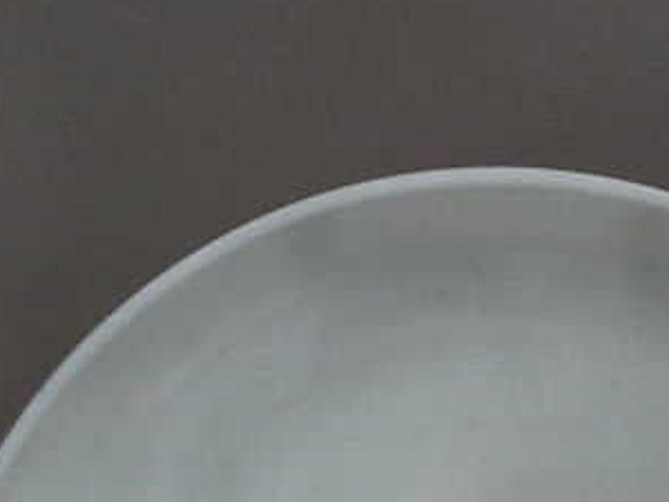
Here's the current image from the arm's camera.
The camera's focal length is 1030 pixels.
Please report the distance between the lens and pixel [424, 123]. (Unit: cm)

20.1

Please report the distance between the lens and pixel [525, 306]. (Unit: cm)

18.9

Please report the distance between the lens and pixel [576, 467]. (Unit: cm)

18.8

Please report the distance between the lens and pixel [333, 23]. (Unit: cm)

20.6

